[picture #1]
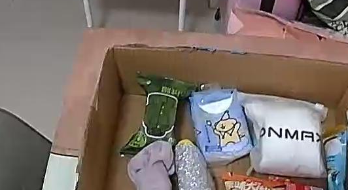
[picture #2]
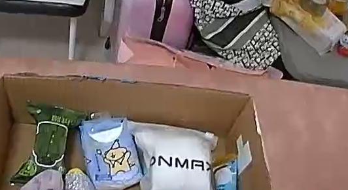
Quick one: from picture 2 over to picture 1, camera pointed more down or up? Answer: down
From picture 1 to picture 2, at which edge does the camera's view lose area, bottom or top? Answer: bottom
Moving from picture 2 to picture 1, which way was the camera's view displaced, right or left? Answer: left
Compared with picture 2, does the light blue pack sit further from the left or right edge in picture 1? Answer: left
